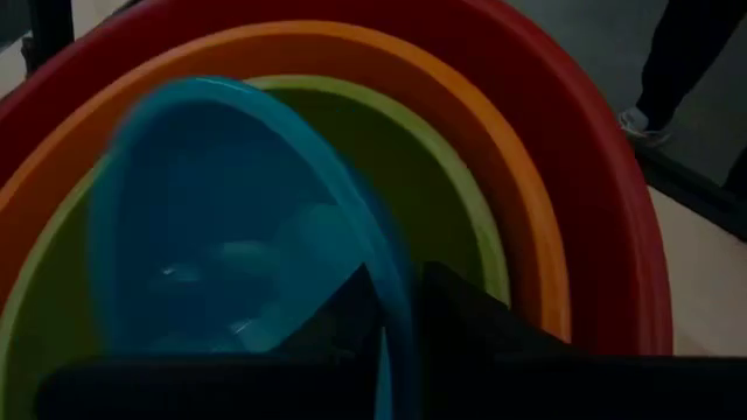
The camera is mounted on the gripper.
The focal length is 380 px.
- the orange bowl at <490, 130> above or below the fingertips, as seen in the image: above
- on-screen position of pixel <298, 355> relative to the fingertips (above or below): below
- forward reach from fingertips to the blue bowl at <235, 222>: 3.3 cm
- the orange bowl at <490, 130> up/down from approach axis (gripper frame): up by 3.9 cm
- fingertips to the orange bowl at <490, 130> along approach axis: 2.6 cm
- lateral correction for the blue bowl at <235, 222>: left
